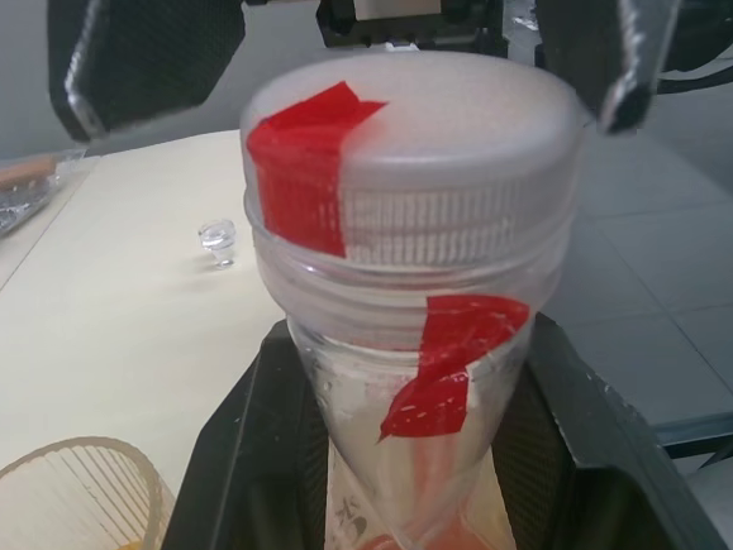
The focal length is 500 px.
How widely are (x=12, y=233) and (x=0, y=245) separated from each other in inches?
0.89

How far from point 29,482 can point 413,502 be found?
0.134 metres

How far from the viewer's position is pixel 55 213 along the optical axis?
1.663ft

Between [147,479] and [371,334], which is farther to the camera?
[147,479]

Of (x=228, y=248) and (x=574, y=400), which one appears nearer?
(x=574, y=400)

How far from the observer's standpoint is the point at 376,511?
77 mm

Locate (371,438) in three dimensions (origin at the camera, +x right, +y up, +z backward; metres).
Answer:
(0.001, -0.021, -0.064)

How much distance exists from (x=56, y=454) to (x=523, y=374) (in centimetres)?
14.7

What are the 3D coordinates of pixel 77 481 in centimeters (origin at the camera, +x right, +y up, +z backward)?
(-9.0, -6.4, -15.1)

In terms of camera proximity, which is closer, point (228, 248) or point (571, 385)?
point (571, 385)

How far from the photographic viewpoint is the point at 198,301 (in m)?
0.352

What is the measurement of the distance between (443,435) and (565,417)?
15 millimetres

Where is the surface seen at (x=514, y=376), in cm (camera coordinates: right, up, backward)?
(1.9, -1.3, -6.4)

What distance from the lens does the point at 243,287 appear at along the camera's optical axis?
358mm

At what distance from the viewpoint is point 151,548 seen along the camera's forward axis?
126 millimetres

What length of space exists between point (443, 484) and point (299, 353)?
29mm

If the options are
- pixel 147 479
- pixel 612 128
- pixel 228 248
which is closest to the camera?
pixel 612 128

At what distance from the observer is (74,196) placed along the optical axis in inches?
21.04

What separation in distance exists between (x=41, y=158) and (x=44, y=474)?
1.715 feet

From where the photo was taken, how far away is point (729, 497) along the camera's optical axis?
1.008 feet

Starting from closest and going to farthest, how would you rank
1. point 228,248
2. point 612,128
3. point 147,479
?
point 612,128 < point 147,479 < point 228,248

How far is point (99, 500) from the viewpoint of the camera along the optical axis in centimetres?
15.5

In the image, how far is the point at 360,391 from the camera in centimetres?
6.1
